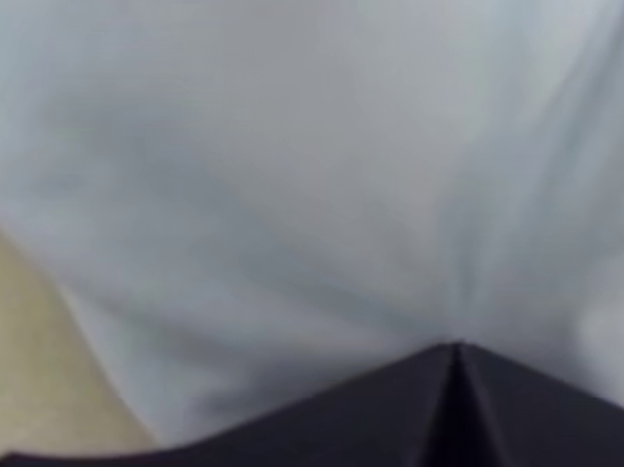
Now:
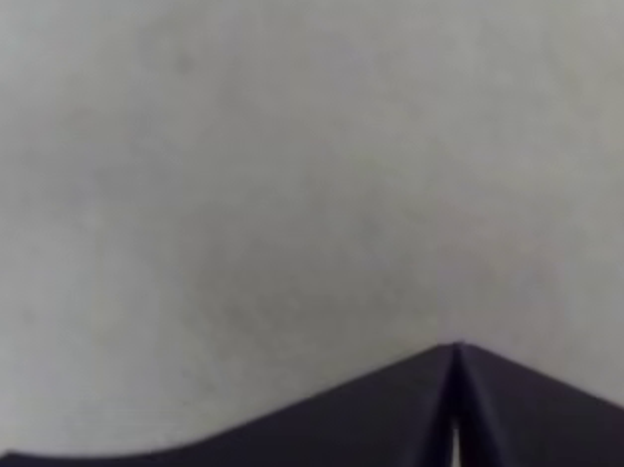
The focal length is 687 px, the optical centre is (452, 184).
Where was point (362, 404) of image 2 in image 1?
on the gripper
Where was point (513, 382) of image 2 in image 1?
on the gripper
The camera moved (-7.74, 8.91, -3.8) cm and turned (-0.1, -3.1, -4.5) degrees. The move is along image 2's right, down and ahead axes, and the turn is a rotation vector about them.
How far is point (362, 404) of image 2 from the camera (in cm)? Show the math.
Match in image 1: it moves with the camera, so can't triangulate
Estimated depth ≈ 6.9 cm
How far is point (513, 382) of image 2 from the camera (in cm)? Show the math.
Match in image 1: it moves with the camera, so can't triangulate
Estimated depth ≈ 8.1 cm
